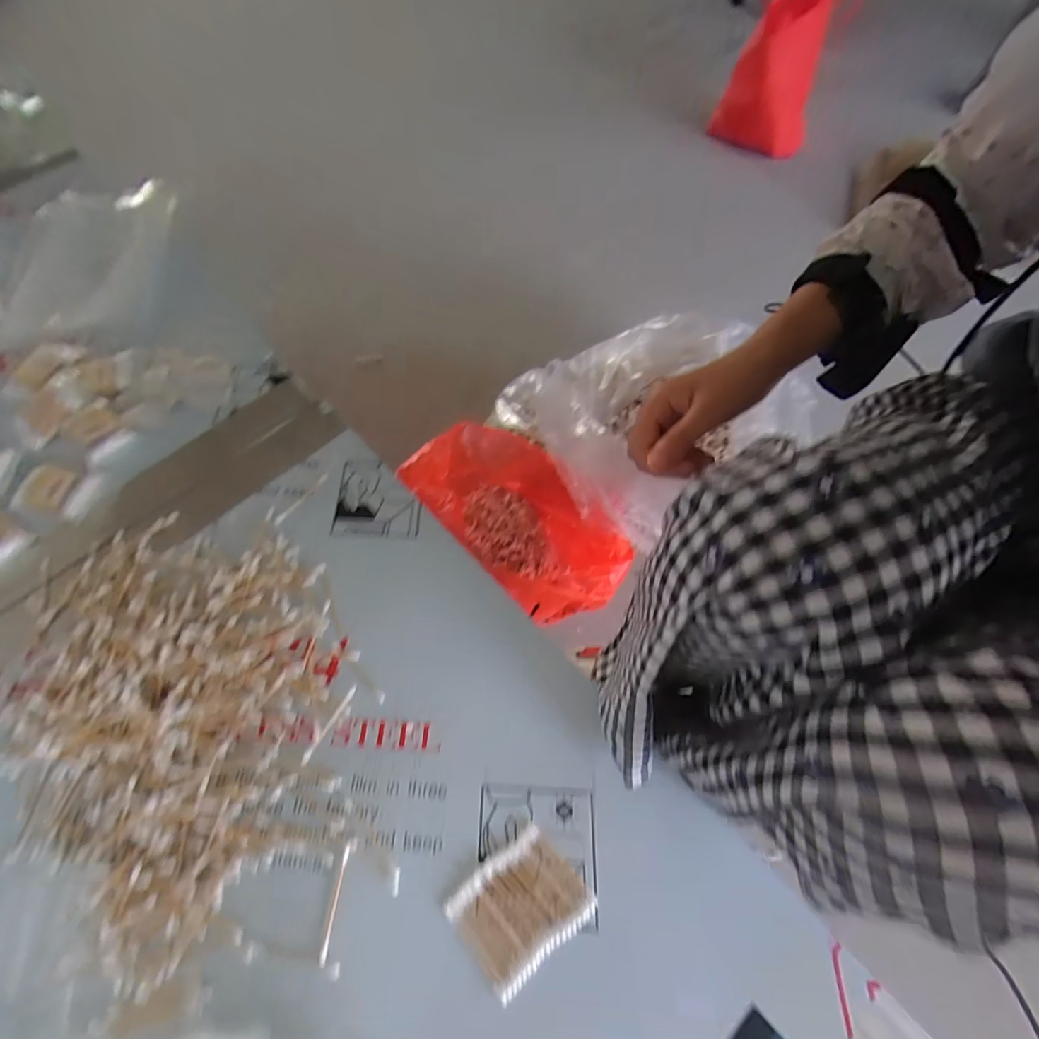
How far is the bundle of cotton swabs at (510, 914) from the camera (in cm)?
35.9
